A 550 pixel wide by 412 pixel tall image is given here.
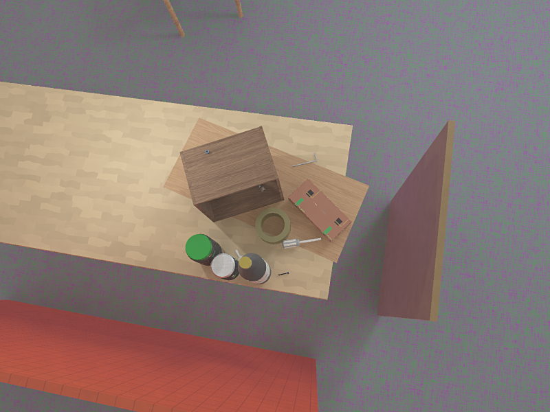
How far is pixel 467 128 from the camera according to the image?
239.1 centimetres

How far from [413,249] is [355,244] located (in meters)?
0.74

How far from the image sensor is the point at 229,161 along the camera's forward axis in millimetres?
1212

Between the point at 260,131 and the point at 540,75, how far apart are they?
6.597 feet

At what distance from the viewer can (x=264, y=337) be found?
87.60 inches

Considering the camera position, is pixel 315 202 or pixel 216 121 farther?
pixel 216 121

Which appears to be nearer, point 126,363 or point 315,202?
point 126,363

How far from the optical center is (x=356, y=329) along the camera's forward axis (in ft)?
7.20

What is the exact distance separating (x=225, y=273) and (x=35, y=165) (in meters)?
0.82

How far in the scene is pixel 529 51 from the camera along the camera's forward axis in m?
2.46

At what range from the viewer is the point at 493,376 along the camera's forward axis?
209.1 centimetres

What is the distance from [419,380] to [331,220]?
1226 mm

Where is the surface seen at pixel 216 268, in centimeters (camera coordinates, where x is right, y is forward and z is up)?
(-17.4, 128.3, -18.6)

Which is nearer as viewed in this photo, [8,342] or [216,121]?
[8,342]

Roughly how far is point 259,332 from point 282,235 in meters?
1.05

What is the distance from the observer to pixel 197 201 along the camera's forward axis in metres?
1.19

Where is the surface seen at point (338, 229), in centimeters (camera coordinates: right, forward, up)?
(19.8, 135.1, -7.4)

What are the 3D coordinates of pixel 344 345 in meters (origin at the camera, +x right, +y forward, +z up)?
(0.351, 2.182, -0.705)

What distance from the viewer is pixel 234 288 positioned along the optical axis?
229.6 centimetres

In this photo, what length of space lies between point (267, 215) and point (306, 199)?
0.14 meters

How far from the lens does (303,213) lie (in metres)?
1.39
